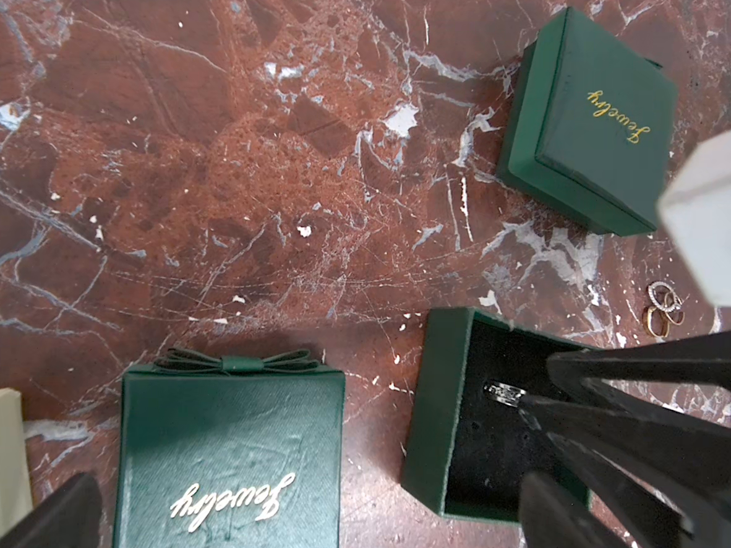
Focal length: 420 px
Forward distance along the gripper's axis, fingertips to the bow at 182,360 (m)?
about 0.06 m
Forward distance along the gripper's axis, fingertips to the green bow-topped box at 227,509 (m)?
about 0.03 m
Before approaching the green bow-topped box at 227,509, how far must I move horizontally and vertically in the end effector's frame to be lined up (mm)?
left by 31 mm / down by 54 mm
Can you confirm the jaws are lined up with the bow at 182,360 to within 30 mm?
no
